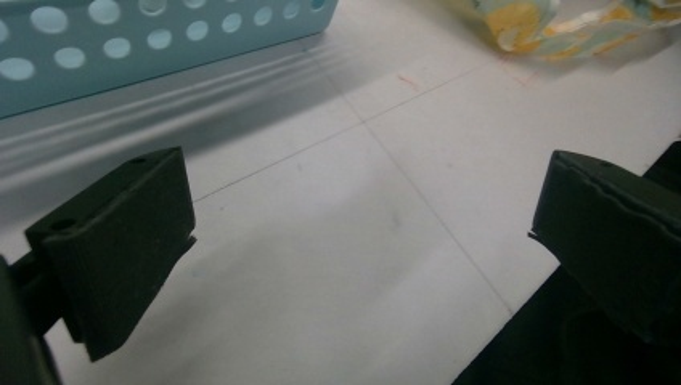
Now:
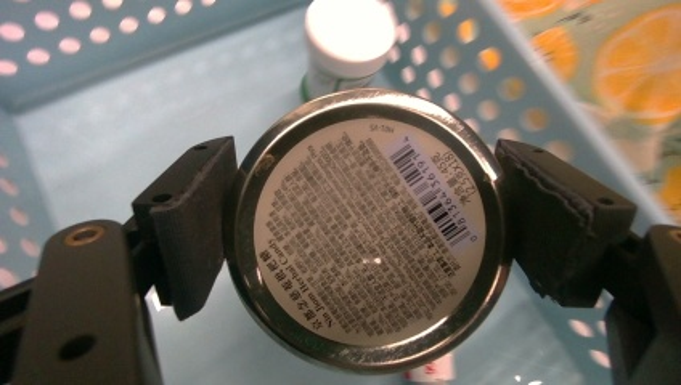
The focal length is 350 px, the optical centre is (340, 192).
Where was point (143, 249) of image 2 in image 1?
on the gripper
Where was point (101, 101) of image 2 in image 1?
out of view
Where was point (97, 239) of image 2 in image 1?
on the gripper
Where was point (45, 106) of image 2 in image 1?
out of view
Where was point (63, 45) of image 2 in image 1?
out of view
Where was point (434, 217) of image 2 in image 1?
out of view
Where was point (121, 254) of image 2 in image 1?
on the gripper
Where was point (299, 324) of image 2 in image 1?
out of view
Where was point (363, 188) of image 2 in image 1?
out of view
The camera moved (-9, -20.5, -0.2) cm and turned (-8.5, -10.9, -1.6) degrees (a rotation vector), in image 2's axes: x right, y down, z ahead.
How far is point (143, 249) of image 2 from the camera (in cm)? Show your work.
In image 1: it moves with the camera, so can't triangulate
Estimated depth ≈ 6.3 cm
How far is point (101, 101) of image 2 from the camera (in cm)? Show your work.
In image 1: out of view, so can't triangulate
Estimated depth ≈ 18.9 cm
